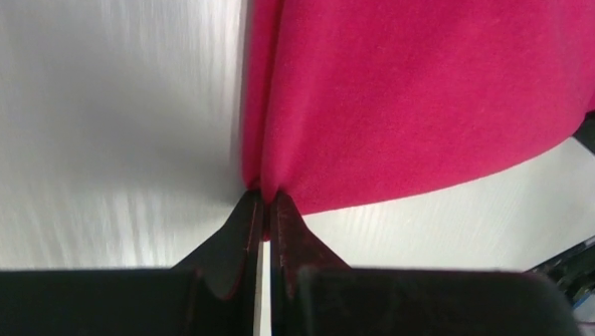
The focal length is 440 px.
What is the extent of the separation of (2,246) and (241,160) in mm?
70

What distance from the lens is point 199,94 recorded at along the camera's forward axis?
0.376 feet

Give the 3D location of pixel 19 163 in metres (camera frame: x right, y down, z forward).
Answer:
(-0.068, -0.001, 0.101)

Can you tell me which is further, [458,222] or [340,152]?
[458,222]

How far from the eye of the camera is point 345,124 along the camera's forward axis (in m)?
0.14

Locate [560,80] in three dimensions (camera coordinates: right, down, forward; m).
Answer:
(0.111, -0.037, 0.187)

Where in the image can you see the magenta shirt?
(448,46)

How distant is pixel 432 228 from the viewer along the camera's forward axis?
232 millimetres

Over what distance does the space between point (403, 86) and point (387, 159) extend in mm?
30

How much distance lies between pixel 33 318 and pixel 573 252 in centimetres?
44.4

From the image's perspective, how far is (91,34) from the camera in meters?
0.09

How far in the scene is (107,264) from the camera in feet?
0.44

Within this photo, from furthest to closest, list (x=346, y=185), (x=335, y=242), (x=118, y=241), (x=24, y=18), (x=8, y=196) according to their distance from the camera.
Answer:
(x=335, y=242), (x=346, y=185), (x=118, y=241), (x=8, y=196), (x=24, y=18)

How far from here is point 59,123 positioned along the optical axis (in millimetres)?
100

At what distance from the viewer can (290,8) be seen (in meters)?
0.11

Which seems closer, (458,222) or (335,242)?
(335,242)

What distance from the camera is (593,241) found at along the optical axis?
400 millimetres
